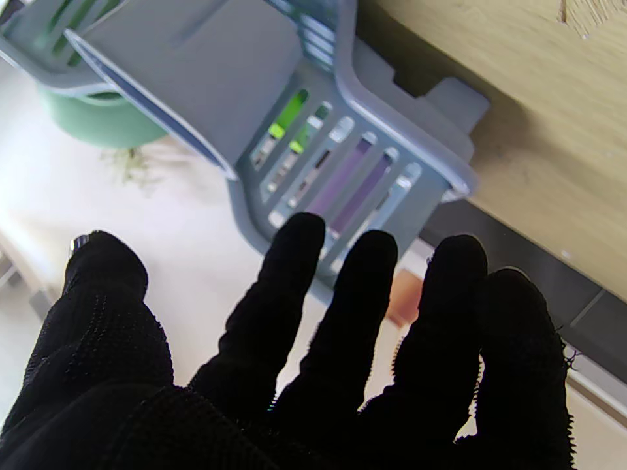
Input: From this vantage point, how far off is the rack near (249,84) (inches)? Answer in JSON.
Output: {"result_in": 9.3}
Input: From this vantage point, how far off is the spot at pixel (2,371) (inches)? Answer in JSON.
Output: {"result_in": 31.7}
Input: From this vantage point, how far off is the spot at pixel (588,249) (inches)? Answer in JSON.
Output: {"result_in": 16.8}
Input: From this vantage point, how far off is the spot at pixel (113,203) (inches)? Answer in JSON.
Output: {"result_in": 33.4}
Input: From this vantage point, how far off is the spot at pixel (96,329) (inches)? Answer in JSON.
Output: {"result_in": 2.8}
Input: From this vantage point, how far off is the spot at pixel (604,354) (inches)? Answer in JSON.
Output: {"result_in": 21.0}
